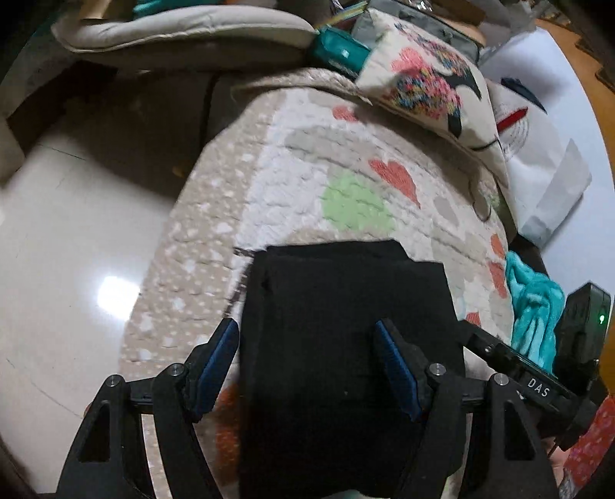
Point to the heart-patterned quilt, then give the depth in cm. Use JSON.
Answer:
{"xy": [346, 172], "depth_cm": 25.8}

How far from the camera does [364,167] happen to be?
0.916 ft

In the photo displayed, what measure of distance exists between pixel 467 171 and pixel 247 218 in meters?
0.54

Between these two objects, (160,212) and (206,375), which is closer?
(206,375)

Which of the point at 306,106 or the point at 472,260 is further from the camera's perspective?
the point at 472,260

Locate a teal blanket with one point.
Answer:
(534,307)

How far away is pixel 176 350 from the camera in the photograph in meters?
0.14

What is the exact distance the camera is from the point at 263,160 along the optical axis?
22.3 cm

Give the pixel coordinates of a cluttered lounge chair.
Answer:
[173, 34]

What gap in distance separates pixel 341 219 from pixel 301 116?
0.17 m

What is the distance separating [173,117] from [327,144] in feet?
1.75

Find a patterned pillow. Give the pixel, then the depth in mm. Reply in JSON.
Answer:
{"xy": [427, 77], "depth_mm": 261}

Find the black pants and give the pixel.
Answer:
(346,314)

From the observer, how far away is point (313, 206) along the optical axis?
214 millimetres

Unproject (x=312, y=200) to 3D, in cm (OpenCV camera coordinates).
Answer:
(0.5, -5.4, 21.7)

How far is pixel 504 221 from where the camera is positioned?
503mm

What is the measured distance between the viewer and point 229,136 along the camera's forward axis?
253 millimetres

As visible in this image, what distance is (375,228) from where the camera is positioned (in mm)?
241

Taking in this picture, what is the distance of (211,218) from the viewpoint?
18.8cm

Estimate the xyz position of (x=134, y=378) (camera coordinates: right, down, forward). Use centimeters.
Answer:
(-13.0, 9.1, 12.5)

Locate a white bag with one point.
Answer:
(538, 153)

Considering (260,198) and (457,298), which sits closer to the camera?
(260,198)

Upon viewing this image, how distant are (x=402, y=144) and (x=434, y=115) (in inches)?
3.16
